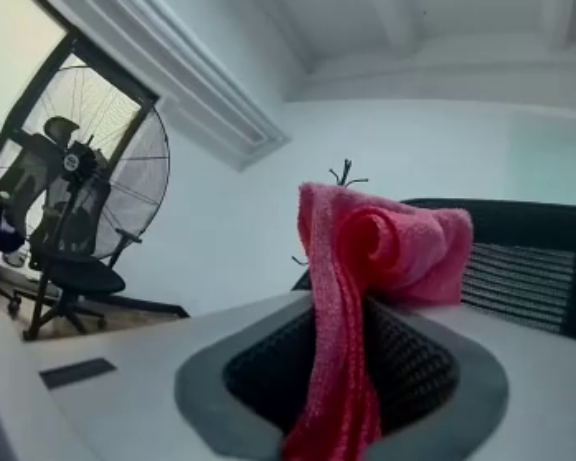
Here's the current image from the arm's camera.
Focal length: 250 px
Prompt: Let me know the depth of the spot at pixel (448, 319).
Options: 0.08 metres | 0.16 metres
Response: 0.08 metres

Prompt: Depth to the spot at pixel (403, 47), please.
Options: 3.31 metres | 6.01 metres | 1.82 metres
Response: 1.82 metres

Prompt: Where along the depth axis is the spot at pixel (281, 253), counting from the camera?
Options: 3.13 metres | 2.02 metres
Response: 2.02 metres

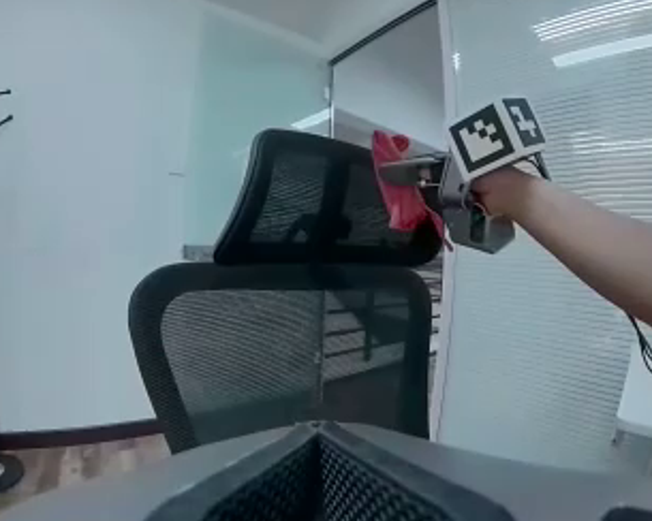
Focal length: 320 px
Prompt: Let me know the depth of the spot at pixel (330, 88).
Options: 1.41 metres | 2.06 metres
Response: 2.06 metres

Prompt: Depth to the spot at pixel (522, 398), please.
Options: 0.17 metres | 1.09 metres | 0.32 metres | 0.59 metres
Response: 1.09 metres

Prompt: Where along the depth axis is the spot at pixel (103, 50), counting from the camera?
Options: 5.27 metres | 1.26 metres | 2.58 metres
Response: 1.26 metres

